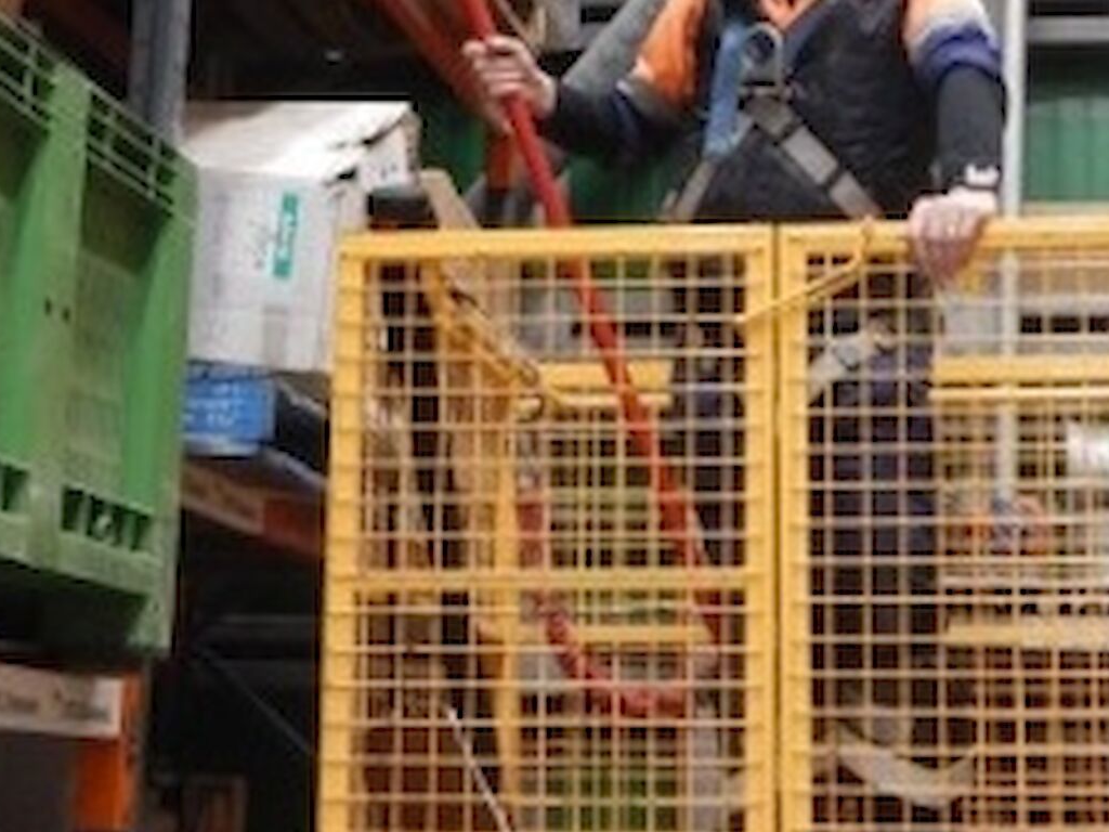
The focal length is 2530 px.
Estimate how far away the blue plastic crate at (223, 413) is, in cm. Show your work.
Edge pixels: (182, 406), (277, 406)
True size ≈ 19.8 cm
Size in the image = 277 − 182 = 95 px
Distance from the camera = focal length × true size / size in the image = 2530 × 19.8 / 95 = 527.3 cm
